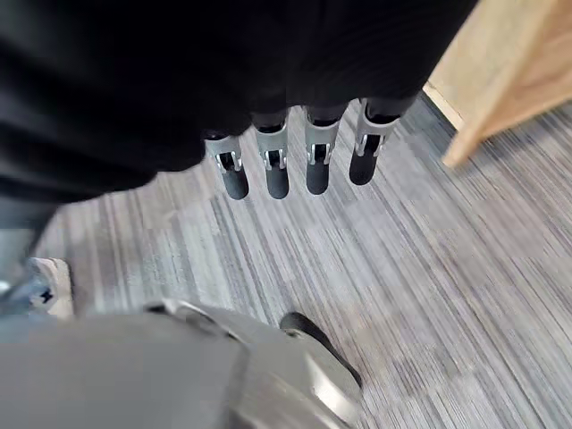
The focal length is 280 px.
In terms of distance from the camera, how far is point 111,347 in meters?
0.10

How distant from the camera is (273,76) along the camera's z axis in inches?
2.52

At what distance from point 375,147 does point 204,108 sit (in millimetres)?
104

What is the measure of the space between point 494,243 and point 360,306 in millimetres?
278

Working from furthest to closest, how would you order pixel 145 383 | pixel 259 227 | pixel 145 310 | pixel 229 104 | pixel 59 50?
pixel 259 227 → pixel 145 310 → pixel 145 383 → pixel 229 104 → pixel 59 50

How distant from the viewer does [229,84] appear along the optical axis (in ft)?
0.20

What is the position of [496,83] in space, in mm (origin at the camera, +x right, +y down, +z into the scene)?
(300, -194, 377)

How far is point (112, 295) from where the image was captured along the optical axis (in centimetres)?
69.1

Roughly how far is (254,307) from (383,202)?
36.0cm

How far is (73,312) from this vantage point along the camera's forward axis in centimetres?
70.2

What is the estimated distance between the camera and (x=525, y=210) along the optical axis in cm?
54.3

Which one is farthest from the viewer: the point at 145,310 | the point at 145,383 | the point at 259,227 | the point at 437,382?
the point at 259,227

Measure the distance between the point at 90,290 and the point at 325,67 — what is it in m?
0.82

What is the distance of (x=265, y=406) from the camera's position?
0.12 m

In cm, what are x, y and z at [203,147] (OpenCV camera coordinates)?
(-1.9, -2.2, 7.6)

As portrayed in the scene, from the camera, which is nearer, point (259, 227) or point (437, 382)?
point (437, 382)

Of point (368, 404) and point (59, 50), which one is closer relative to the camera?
point (59, 50)

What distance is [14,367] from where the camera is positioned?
82mm

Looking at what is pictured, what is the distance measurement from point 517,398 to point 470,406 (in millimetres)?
76

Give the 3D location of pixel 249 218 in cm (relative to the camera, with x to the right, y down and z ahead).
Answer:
(-5.5, -2.3, 67.7)

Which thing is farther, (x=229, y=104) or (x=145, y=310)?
(x=145, y=310)

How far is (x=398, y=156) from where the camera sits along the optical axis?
24.95 inches

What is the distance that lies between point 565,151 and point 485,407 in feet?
1.70
